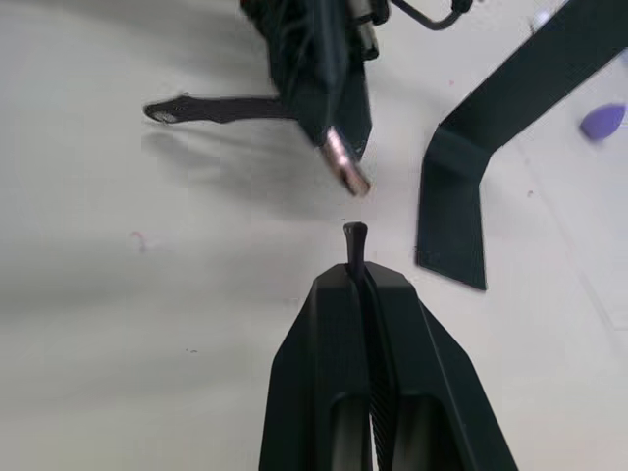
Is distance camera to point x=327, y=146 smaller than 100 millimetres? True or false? false
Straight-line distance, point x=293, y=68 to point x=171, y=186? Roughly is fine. about 101 millimetres
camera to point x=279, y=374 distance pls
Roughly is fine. about 66 millimetres
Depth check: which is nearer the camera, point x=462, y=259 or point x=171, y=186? point x=171, y=186
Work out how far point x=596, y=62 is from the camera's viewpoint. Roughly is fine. about 218 millimetres
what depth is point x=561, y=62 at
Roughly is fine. about 222 millimetres
